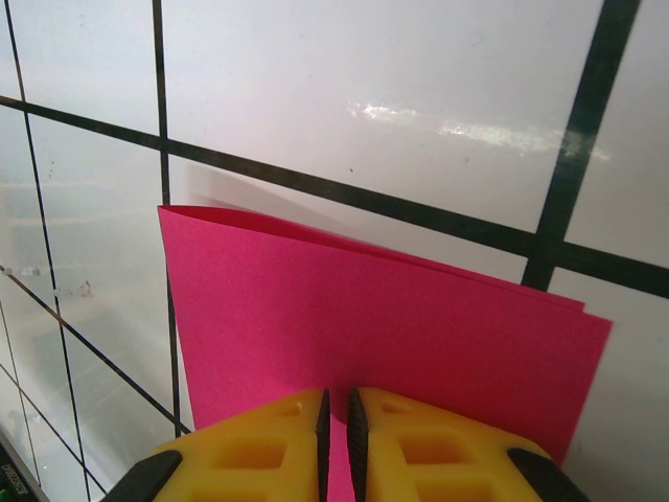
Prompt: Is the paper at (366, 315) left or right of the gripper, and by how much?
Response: right 0.4cm

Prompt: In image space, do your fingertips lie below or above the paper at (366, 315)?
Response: below

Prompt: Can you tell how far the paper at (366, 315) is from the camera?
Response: 8.4cm

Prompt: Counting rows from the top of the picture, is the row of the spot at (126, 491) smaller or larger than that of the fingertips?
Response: larger

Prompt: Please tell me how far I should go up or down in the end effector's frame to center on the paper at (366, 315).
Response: up 2.4cm

